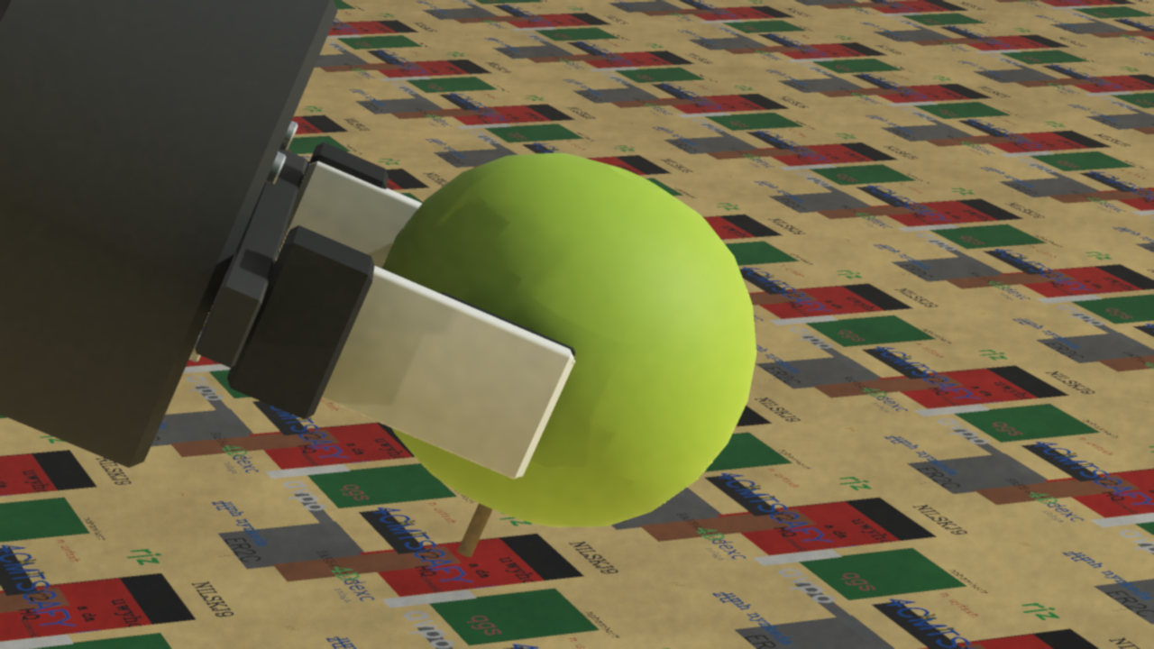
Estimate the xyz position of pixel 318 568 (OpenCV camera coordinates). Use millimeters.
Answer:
(-107, 101, 1265)

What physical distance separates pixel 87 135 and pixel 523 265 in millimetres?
68

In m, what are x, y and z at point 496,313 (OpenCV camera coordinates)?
(-0.012, -0.002, 0.461)

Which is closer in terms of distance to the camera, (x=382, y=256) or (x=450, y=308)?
(x=450, y=308)

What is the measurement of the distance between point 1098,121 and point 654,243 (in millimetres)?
1756

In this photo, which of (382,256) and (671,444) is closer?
(671,444)

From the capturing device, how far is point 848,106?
2.199 meters

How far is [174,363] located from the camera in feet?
1.475

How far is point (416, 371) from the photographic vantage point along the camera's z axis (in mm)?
452

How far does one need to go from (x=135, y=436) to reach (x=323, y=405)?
40.07 inches

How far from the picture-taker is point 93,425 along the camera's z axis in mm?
463

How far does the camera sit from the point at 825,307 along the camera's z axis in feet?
5.506

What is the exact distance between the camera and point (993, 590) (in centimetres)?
126.7

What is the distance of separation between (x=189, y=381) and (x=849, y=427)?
0.326m

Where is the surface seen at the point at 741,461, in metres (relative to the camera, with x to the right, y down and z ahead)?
(0.077, 0.064, 1.418)

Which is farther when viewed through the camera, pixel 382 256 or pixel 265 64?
pixel 382 256

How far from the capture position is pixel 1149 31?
2.533 metres

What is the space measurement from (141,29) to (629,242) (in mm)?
80

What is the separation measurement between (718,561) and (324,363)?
86.0 centimetres

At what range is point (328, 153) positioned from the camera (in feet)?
1.710

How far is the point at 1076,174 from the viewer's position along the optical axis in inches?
79.34
